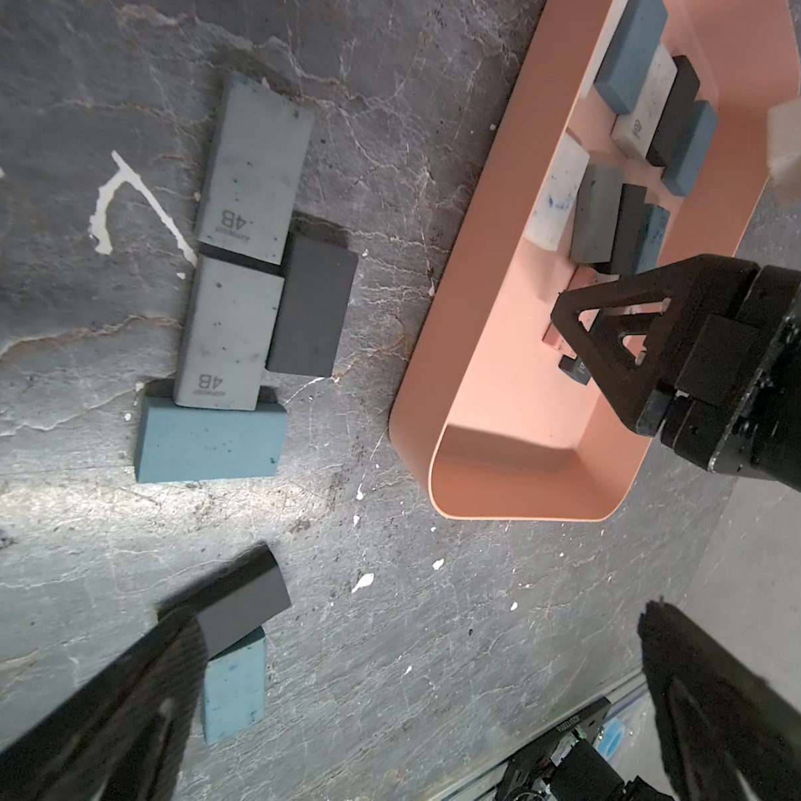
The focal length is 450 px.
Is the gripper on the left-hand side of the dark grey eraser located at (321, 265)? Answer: no
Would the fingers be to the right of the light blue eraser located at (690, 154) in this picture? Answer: no
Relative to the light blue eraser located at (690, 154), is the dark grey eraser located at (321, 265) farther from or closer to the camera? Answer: closer
